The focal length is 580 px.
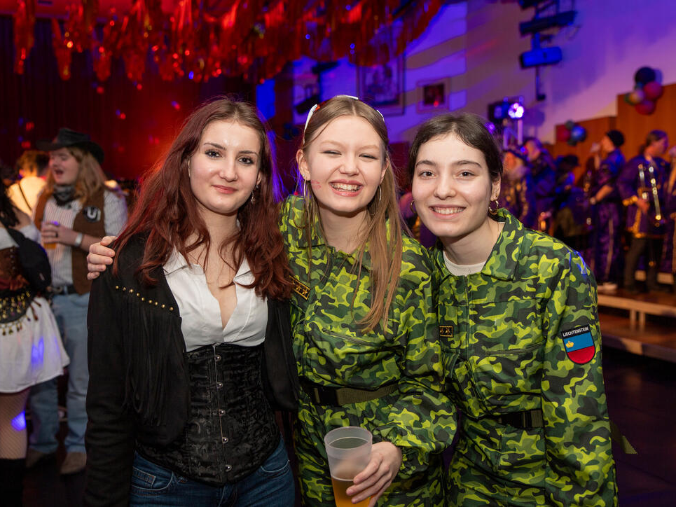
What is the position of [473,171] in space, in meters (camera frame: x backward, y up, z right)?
(-1.64, 0.23, 0.38)

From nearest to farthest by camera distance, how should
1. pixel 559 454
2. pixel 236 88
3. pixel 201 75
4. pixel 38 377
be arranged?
pixel 559 454 < pixel 38 377 < pixel 201 75 < pixel 236 88

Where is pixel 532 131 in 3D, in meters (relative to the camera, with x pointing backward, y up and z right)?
(-10.39, 2.18, 3.47)

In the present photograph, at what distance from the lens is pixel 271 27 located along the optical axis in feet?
24.5

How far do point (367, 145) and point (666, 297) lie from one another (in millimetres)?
5824

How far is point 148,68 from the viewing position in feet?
41.8

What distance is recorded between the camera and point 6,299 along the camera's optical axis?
2751 mm

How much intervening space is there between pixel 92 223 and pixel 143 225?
2.14 metres

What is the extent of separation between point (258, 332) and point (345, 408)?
34 cm

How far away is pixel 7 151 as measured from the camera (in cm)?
1178

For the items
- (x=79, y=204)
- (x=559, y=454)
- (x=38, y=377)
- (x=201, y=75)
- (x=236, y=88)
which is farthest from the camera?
(x=236, y=88)

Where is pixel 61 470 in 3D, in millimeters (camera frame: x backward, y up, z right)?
(-3290, -1225, -1559)

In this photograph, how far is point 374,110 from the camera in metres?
1.74

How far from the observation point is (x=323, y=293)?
169 centimetres

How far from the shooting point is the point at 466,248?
5.55 feet

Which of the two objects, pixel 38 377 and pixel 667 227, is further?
pixel 667 227

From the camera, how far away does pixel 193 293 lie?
1507 mm

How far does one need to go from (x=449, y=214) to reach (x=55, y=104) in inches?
496

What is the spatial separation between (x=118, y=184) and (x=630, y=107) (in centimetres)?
708

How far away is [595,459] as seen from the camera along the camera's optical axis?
1498 mm

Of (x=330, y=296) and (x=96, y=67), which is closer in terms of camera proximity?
(x=330, y=296)

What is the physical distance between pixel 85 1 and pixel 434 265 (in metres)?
5.39

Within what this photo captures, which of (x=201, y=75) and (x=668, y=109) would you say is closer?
(x=668, y=109)
